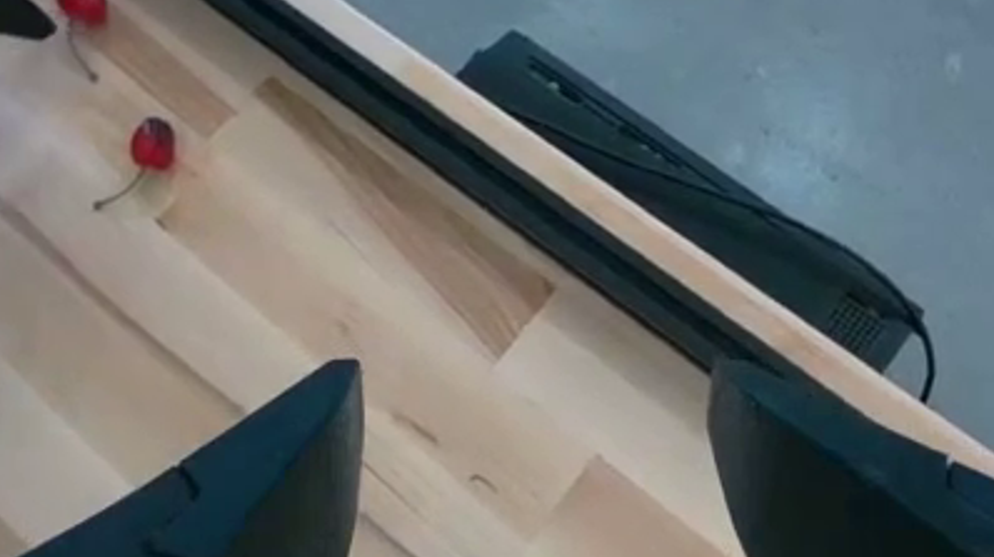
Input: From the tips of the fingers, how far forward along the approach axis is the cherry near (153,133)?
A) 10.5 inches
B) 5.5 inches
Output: A
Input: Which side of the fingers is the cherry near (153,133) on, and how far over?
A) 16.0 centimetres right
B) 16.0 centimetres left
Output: B
